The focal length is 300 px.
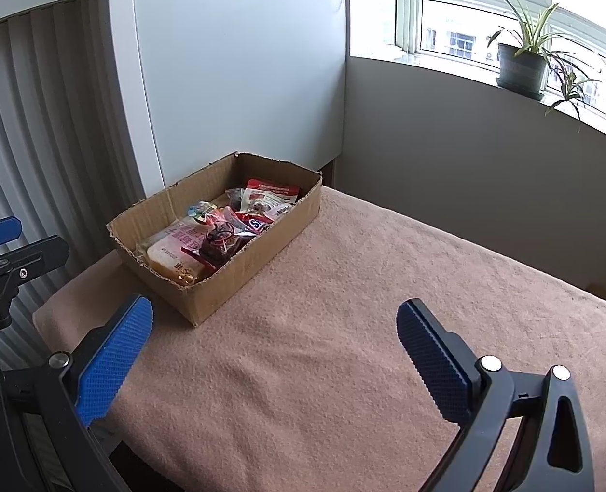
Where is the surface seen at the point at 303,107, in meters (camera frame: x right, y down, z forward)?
(0.007, -0.327, 0.652)

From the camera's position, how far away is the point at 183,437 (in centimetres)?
19.4

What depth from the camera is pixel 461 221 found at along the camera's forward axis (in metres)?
0.808

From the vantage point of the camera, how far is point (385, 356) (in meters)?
0.267

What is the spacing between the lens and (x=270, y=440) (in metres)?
0.201

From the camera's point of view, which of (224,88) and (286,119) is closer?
(224,88)

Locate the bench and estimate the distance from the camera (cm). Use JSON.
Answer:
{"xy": [367, 343], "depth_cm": 28.0}

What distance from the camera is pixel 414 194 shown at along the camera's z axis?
0.852 m

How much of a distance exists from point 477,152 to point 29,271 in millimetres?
874

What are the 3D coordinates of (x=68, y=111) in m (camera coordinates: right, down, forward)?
(-0.366, -0.204, 0.322)

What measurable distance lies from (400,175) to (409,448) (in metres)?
0.781

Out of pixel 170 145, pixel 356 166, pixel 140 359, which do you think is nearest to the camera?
pixel 140 359

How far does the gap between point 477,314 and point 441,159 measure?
57.7cm

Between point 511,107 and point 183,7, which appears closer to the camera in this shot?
point 183,7

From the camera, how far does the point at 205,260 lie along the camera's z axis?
28.9 centimetres

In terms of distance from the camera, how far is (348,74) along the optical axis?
0.752 m

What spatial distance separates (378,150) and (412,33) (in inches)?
33.15

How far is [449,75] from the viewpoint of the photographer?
1.977 ft
